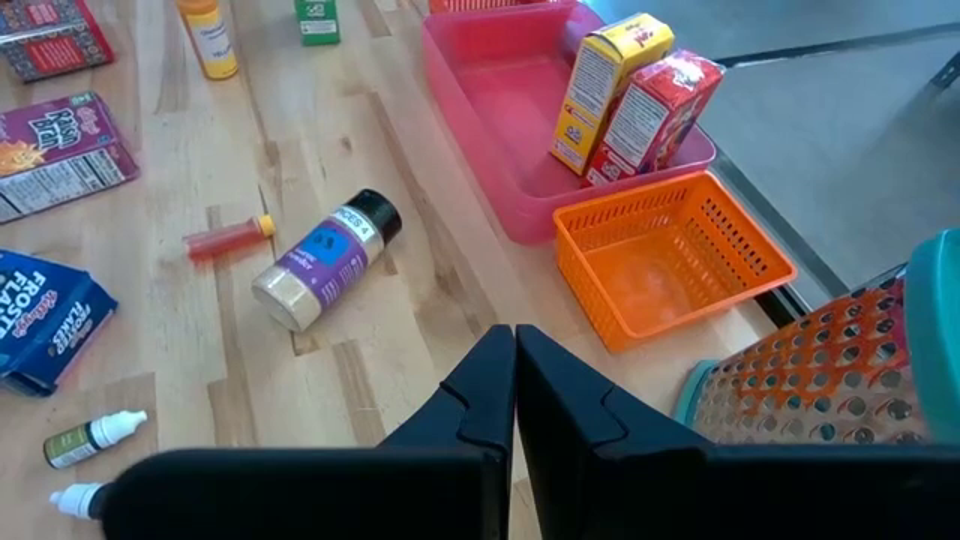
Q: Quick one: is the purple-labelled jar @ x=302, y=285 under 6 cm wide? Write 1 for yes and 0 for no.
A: 1
